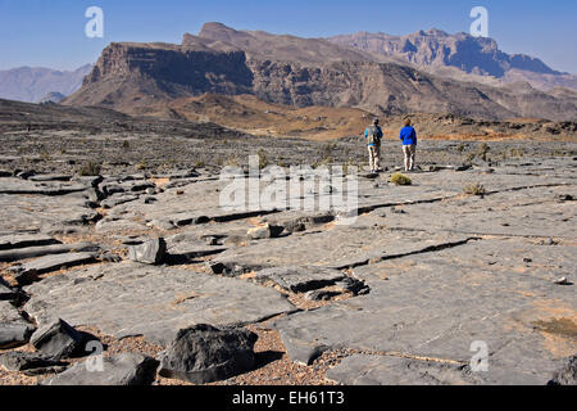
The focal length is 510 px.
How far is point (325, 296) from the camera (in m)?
4.826
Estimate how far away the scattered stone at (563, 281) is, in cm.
485.9
